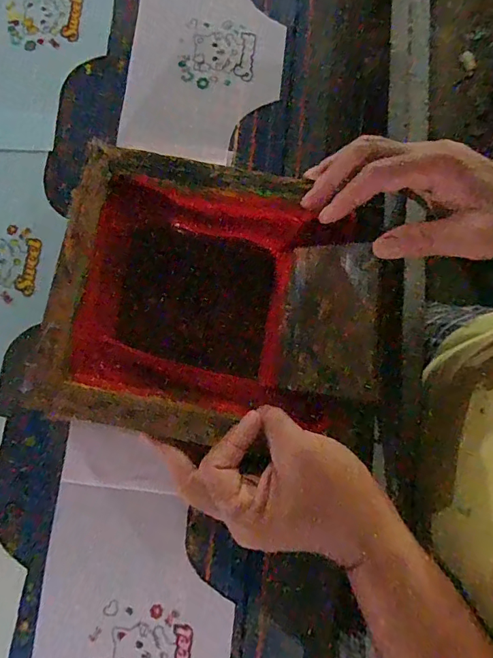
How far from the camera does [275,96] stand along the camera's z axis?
41.2 cm

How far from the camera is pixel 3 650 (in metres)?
0.374

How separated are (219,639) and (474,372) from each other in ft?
0.975

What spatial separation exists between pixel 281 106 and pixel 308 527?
369mm

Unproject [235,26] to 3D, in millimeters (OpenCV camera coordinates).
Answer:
(-12, -319, 417)

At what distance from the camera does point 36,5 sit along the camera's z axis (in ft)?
1.345

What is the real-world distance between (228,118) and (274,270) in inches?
6.39

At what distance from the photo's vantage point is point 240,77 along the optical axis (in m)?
0.413

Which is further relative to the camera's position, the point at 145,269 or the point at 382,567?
the point at 145,269

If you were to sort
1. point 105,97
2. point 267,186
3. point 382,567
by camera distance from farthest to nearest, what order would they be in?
point 105,97
point 267,186
point 382,567

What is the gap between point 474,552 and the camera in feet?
1.073

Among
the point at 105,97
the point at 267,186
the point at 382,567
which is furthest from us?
the point at 105,97

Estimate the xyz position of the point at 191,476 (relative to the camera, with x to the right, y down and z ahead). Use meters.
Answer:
(-0.042, 0.106, 0.332)

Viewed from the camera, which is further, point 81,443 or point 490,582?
point 81,443

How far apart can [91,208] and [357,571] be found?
33.5 centimetres

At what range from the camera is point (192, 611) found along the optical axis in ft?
1.252

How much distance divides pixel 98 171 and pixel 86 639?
1.261 feet

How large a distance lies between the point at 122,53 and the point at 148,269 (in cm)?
23.5

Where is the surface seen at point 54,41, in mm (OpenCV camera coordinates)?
(-203, -303, 407)

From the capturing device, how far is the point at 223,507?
306 mm

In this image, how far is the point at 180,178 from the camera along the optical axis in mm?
362

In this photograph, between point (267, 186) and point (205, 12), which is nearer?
point (267, 186)

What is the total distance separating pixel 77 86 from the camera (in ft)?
1.327
